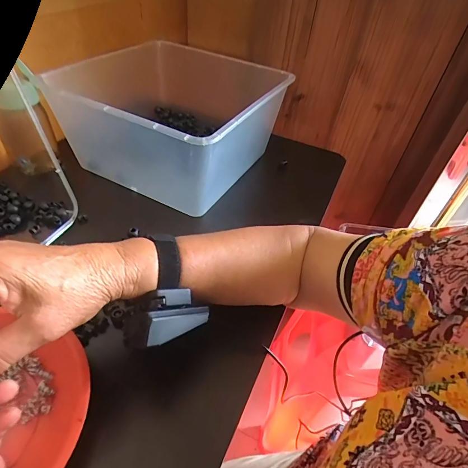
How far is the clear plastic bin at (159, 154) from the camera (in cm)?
56.4
